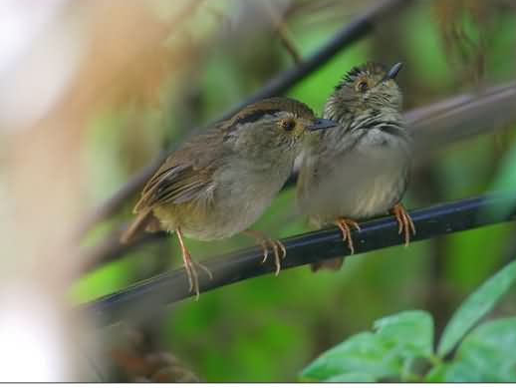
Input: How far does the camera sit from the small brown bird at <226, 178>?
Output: It's 63.1 cm away.
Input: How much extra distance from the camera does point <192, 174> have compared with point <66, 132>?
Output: By about 9.7 cm.
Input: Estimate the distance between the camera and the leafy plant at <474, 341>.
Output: 65.8 cm, roughly.
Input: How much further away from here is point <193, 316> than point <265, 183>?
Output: About 36.8 cm further away.
